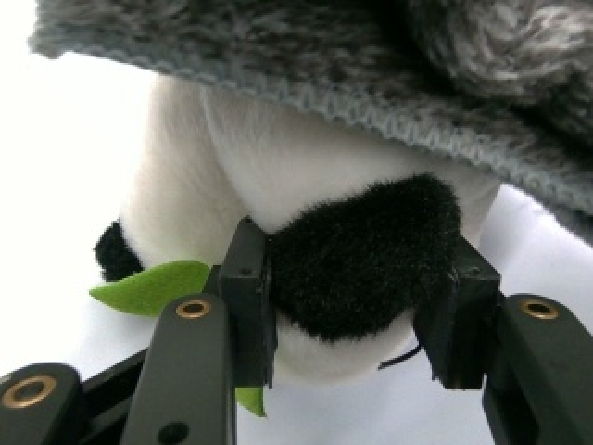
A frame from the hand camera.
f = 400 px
Give a pixel on a green felt leaf, and its distance along the optical axis in millimeters. Write not visible for anything that's not in the picture. Answer: column 147, row 286, 127 mm
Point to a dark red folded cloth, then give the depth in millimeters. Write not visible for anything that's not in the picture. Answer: not visible
How much distance separates the camera from the point at column 282, row 306? I need it in millimeters. Just the number. Answer: 84
What is the distance between the point at column 256, row 349 and the point at column 538, row 156, measured point to point? I need it in millimeters. Just the number. Answer: 67
